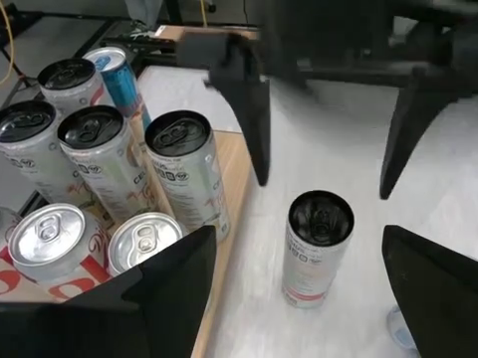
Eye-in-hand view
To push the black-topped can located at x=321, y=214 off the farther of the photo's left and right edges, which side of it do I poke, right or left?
Right

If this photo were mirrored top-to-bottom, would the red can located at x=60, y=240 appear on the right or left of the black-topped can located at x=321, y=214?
Left

